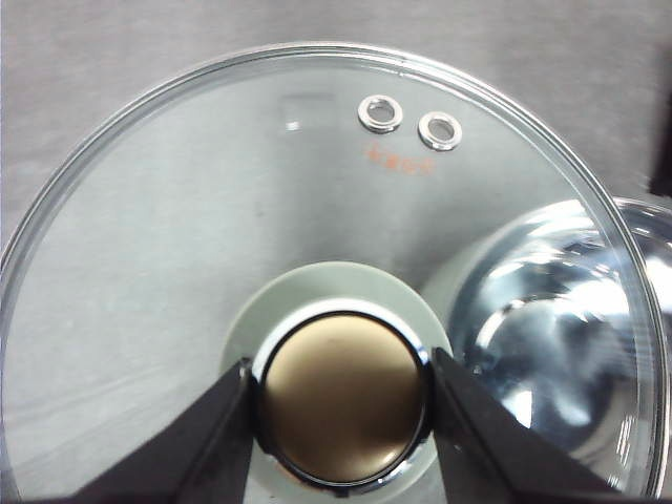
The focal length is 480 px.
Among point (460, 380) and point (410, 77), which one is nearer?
point (460, 380)

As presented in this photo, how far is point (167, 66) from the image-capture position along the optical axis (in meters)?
0.484

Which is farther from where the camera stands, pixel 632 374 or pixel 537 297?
pixel 537 297

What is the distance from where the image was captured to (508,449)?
0.266ft

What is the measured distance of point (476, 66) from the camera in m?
0.499

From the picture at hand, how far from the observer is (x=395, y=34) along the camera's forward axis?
0.506 meters

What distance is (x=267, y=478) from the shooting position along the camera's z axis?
11.8cm

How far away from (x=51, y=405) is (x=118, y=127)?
0.342 meters

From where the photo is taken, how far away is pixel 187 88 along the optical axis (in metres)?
0.172

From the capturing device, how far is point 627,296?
0.605ft

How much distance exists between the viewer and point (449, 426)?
100 millimetres

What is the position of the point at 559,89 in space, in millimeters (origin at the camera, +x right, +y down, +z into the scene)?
(218, -168, 499)

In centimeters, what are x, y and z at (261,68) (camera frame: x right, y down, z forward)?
(-3.2, -6.6, 17.4)

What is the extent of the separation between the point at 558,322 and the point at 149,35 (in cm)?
48.0

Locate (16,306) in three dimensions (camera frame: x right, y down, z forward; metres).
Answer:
(-0.114, 0.019, 0.163)

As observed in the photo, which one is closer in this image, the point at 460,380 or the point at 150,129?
the point at 460,380

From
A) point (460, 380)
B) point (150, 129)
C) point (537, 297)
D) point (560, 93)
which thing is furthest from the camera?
point (560, 93)

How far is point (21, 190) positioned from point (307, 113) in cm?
39.0

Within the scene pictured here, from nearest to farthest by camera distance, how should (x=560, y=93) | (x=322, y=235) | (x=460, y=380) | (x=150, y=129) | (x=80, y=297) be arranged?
(x=460, y=380) → (x=150, y=129) → (x=322, y=235) → (x=80, y=297) → (x=560, y=93)

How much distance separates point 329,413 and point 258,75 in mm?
124

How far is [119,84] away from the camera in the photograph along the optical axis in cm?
47.6

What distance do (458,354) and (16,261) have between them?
273 millimetres

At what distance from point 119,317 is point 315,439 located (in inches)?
14.62
